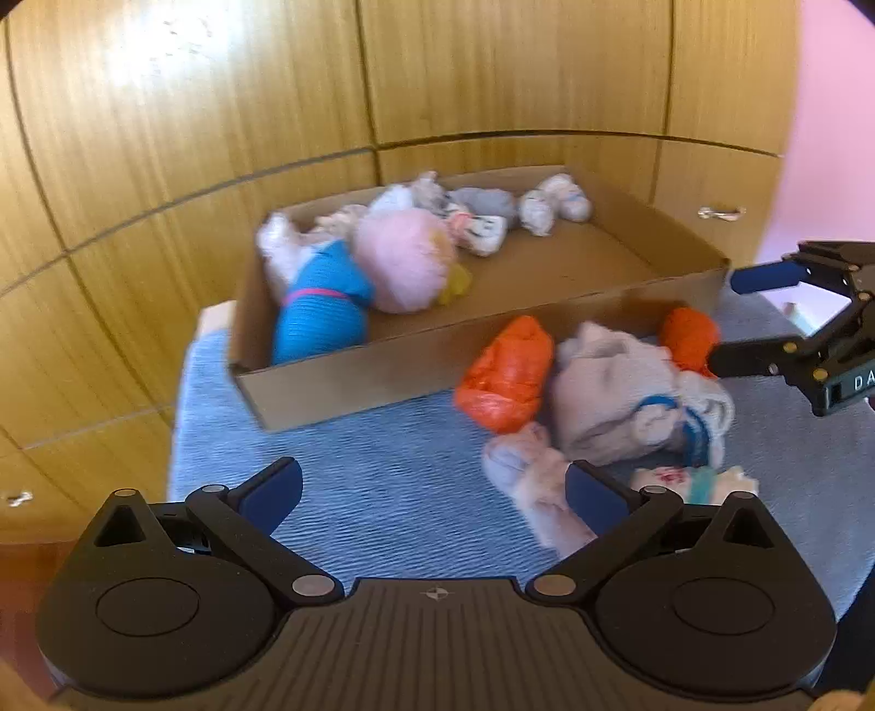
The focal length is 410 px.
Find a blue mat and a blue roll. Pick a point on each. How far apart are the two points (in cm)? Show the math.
Blue mat: pixel (383, 493), depth: about 17.8 cm
Blue roll: pixel (323, 312), depth: about 20.1 cm
Difference across the image: about 9.2 cm
Depth difference = 20.1 - 17.8 = 2.3 cm
Total distance = sqrt(difference across the image^2 + depth difference^2) = sqrt(9.2^2 + 2.3^2) = 9.5 cm
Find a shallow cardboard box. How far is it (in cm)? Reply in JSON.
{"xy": [416, 366], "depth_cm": 19.6}
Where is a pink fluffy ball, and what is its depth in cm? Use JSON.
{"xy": [405, 262], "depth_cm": 23.2}
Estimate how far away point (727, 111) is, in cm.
34.2
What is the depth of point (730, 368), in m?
0.16
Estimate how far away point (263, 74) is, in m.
0.24
